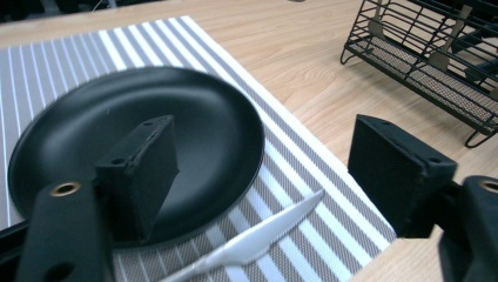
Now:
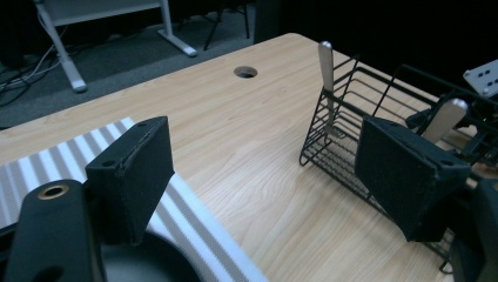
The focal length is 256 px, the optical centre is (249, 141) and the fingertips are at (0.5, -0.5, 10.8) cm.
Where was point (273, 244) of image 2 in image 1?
[311, 108]
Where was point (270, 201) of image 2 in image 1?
[311, 82]
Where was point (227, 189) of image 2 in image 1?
[273, 70]
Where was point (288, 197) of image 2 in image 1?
[327, 82]
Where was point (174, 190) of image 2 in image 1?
[226, 65]
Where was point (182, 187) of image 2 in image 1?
[234, 64]
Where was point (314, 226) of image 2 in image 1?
[349, 102]
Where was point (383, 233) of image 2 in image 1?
[414, 115]
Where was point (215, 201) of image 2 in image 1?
[263, 75]
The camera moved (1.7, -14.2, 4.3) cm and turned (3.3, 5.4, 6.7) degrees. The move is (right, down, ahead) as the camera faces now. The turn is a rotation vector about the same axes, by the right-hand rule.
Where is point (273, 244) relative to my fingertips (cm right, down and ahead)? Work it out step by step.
Match in image 1: (311, 108)
Lens distortion: small
Corrected for the turn = (311, 108) rotated by (-3.3, -5.4, -6.7) degrees = (282, 118)
Shift in y = 118 - 244 = -126 px
Pixels from centre = 118 - 141 = -23 px
Depth = (focal length * move down - pixels from centre * move ahead) / shift = (256 * (-14.2) - (-23) * 4.3) / (-126) = (-3635.2 - (-98.9)) / (-126) = -3536.3 / (-126) = 28.1 cm
Right of the camera ≈ 2.6 cm
Down from the camera ≈ 11.5 cm
Offset = (right, down, depth) - fingertips = (2.6, 11.5, 28.1) - (0.5, -0.5, 10.8) = (2.1, 12.0, 17.3) cm
Between the fingers? no
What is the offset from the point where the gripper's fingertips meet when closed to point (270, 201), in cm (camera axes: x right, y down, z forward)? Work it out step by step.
Match in image 1: (311, 82)
Lens distortion: small
Corrected for the turn = (311, 82) rotated by (-3.3, -5.4, -6.7) degrees = (279, 93)
Shift in y = 93 - 201 = -108 px
Pixels from centre = 93 - 141 = -48 px
Depth = (focal length * move down - pixels from centre * move ahead) / shift = (256 * (-14.2) - (-48) * 4.3) / (-108) = (-3635.2 - (-206.4)) / (-108) = -3428.8 / (-108) = 31.7 cm
Right of the camera = (x - centre x) * depth / focal length = (270 - 249) * 31.7 / 256 = 2.6 cm
Down from the camera = (y - centre y) * depth / focal length = (201 - 141) * 31.7 / 256 = 7.4 cm
Offset = (right, down, depth) - fingertips = (2.6, 7.4, 31.7) - (0.5, -0.5, 10.8) = (2.1, 7.9, 20.9) cm
Between the fingers? no
